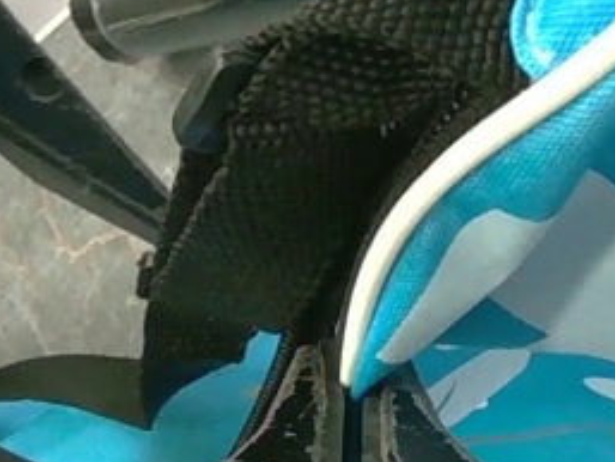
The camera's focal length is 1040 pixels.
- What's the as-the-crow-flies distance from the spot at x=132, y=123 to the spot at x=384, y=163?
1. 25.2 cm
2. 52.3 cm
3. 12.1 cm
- 2
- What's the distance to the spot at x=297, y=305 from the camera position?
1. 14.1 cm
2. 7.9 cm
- 1
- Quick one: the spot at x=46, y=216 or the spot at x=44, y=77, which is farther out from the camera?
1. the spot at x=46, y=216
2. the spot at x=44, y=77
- 1
